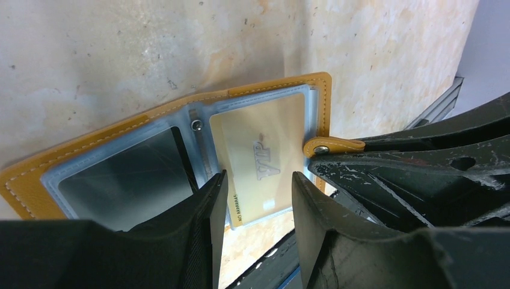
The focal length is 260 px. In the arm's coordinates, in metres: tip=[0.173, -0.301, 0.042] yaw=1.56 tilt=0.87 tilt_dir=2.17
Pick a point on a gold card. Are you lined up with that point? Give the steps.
Gold card: at (257, 130)
Where the gripper would land, going straight down: (250, 173)
Error right in the image: about 0.003 m
Error up in the image: about 0.027 m
Image right, in the arm's axes = (cos(yaw), sin(yaw)) = (cos(1.56), sin(1.56)) = (0.011, 1.000)
Image up, in the arm's axes = (-sin(yaw), cos(yaw)) = (-1.000, 0.011)
Move = error right * image right + error up * image up = 0.003 * (0.011, 1.000) + 0.027 * (-1.000, 0.011) = (-0.027, 0.003) m
New position = tip + move = (0.173, -0.301) + (-0.027, 0.003) = (0.146, -0.298) m
Distance to move = sqrt((-0.027)^2 + 0.003^2) = 0.027 m
Lined up (within 0.02 m)? 0.027 >= 0.02, so no
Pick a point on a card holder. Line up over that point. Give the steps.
Card holder: at (113, 177)
Where the gripper would land, going straight down: (250, 173)
Error right in the image: about -0.068 m
Error up in the image: about 0.019 m
Image right, in the arm's axes = (cos(yaw), sin(yaw)) = (cos(1.56), sin(1.56)) = (0.011, 1.000)
Image up, in the arm's axes = (-sin(yaw), cos(yaw)) = (-1.000, 0.011)
Move = error right * image right + error up * image up = -0.068 * (0.011, 1.000) + 0.019 * (-1.000, 0.011) = (-0.020, -0.068) m
New position = tip + move = (0.173, -0.301) + (-0.020, -0.068) = (0.153, -0.369) m
Distance to move = sqrt((-0.020)^2 + (-0.068)^2) = 0.071 m
Lined up already (within 0.02 m)? 0.071 >= 0.02, so no
